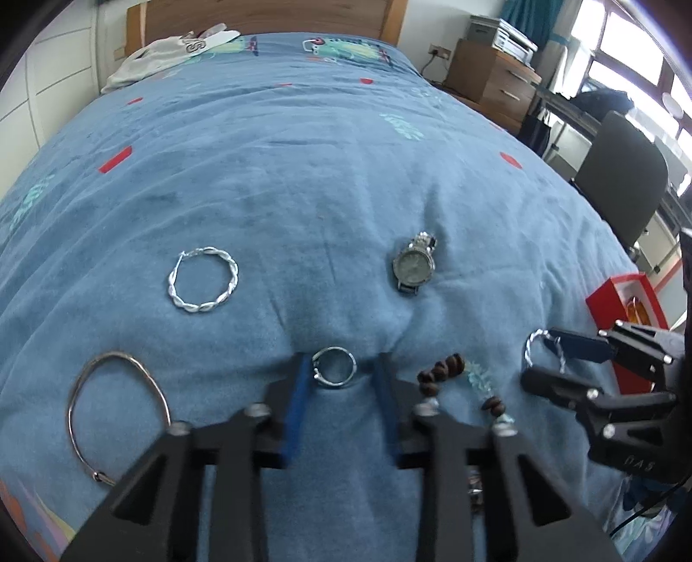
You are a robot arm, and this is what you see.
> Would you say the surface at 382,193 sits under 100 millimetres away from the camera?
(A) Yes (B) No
(B)
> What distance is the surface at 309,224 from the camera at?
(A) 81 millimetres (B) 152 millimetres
(B)
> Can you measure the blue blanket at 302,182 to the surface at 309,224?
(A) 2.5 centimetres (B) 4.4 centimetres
(B)
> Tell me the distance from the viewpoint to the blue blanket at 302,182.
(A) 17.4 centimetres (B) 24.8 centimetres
(A)
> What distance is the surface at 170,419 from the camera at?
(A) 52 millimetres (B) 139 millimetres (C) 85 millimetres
(C)
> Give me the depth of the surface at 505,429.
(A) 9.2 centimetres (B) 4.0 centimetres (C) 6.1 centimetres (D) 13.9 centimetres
(C)
